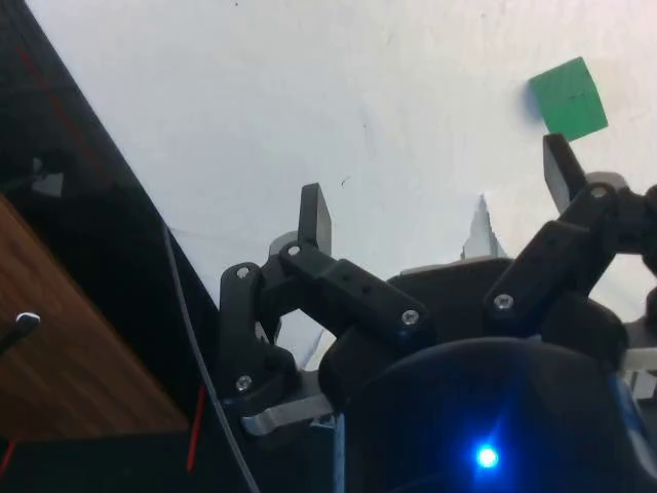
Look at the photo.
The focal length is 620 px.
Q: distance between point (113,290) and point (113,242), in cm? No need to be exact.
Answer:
22 centimeters.
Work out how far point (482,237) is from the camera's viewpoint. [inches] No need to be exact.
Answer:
29 inches.
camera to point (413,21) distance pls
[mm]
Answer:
547 millimeters.
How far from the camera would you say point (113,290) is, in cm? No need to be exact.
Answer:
200 centimeters.
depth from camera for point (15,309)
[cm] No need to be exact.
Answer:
102 centimeters.
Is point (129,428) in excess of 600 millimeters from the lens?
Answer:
Yes.
